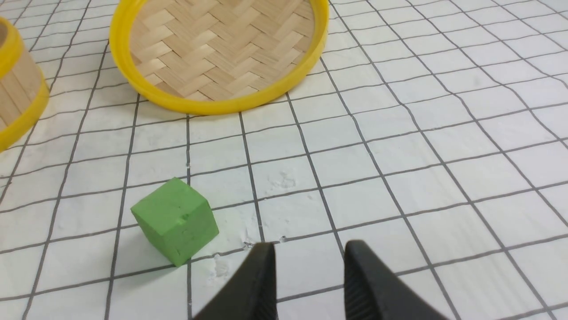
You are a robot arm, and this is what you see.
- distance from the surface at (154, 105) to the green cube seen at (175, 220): 19 cm
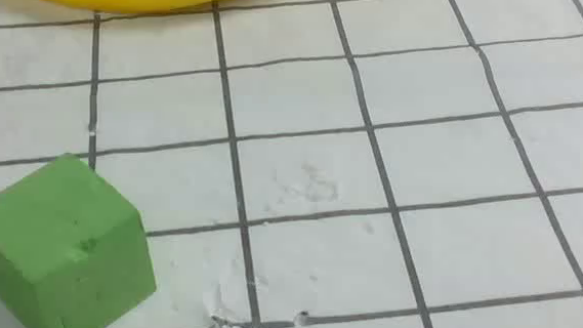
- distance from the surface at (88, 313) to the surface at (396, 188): 10 cm
